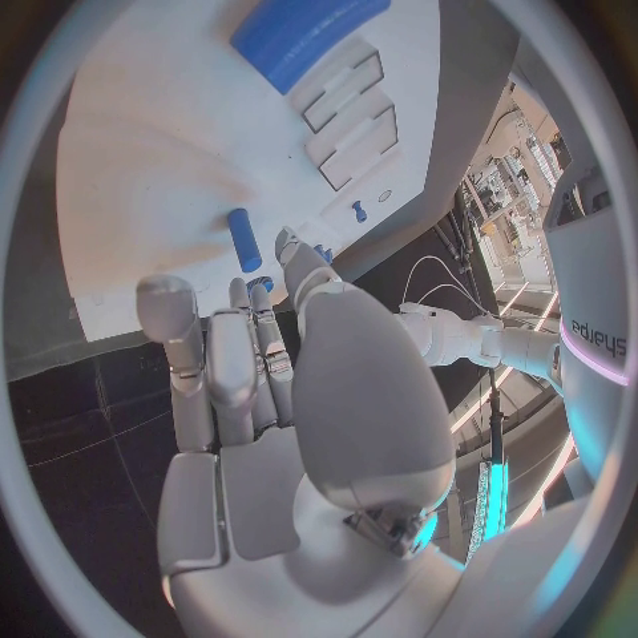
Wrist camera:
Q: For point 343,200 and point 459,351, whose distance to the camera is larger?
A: point 459,351
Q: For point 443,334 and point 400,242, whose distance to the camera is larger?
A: point 400,242
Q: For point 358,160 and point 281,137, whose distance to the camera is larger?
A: point 358,160
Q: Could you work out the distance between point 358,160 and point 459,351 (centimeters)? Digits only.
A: 40.3
